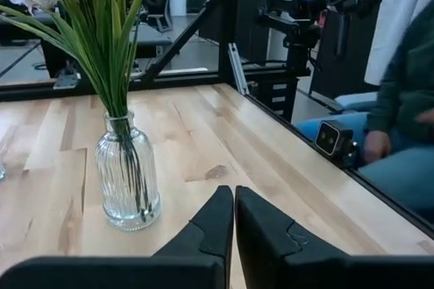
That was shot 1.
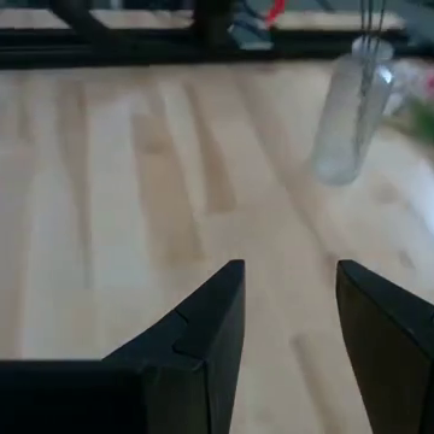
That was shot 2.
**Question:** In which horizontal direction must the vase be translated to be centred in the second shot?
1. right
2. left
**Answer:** 2.

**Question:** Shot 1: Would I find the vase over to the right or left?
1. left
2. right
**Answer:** 1.

